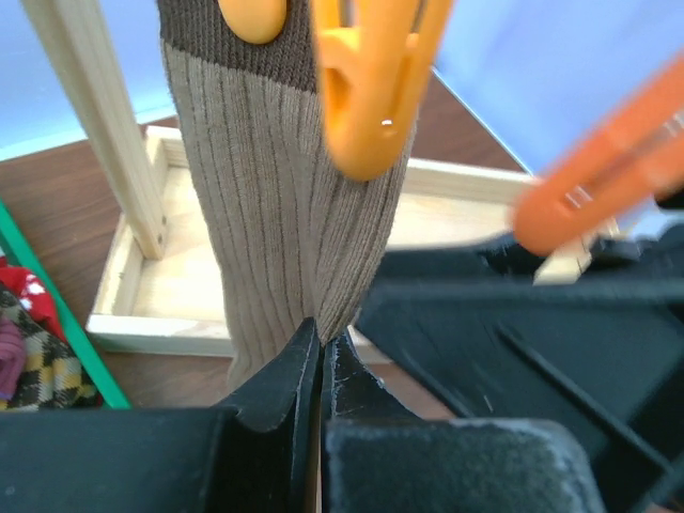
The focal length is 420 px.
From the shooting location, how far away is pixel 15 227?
0.354 metres

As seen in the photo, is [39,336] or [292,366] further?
[39,336]

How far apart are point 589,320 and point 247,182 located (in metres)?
0.094

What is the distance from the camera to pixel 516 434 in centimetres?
3.3

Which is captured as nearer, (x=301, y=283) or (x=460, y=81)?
(x=301, y=283)

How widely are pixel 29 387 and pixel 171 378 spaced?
108 mm

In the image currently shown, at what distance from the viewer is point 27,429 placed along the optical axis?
0.032m

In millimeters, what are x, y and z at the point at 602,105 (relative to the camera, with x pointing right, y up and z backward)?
(338, 206, -550)

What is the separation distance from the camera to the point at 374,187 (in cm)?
9.6

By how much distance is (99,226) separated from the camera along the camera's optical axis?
0.435 metres

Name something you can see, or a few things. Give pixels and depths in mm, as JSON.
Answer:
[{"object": "clipped tan sock", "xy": [278, 214], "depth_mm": 114}]

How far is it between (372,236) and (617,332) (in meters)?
0.066

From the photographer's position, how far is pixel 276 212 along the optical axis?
0.375 ft

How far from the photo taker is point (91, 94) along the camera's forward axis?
24.2 centimetres

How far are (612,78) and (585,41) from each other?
0.062m

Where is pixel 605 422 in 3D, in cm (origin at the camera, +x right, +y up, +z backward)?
(6.4, -4.0, -10.2)

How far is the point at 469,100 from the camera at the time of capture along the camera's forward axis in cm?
72.7

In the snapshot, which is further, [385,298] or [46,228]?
[46,228]
